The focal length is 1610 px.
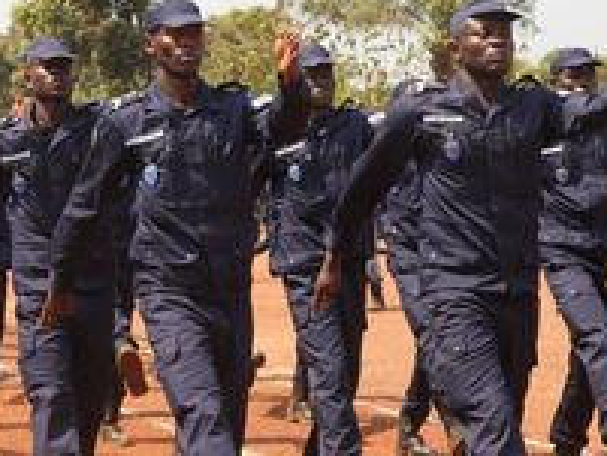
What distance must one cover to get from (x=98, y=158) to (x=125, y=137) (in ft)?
0.53

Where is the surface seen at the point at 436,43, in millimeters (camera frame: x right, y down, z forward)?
(3309, -4596, 40181)

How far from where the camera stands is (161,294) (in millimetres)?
6409

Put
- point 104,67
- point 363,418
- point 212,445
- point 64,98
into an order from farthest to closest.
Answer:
point 104,67 → point 363,418 → point 64,98 → point 212,445

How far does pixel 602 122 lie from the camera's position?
666 cm

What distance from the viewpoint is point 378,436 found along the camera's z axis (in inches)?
424

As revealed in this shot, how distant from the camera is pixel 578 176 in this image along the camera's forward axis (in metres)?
8.56

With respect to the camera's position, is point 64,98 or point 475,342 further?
point 64,98

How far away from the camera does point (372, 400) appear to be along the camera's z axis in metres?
12.4

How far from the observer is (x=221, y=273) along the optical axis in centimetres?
640

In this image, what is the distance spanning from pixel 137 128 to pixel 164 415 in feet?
19.1

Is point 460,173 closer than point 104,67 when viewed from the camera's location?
Yes

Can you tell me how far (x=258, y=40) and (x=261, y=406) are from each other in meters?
28.4

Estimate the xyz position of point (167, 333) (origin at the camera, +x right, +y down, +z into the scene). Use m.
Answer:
(-0.53, 0.41, 6.33)

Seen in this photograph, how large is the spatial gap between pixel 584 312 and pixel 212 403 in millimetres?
2783

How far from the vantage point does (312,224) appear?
9.25 m

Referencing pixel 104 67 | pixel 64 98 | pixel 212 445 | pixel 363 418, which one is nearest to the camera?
pixel 212 445

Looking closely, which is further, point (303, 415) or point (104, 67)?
point (104, 67)

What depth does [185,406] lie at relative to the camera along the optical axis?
614 cm

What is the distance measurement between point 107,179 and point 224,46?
119 feet

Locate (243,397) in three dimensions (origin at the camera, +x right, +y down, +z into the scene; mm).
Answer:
(-240, 666, 6406)

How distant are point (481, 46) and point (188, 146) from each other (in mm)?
1240

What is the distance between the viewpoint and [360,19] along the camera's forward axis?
4045 cm
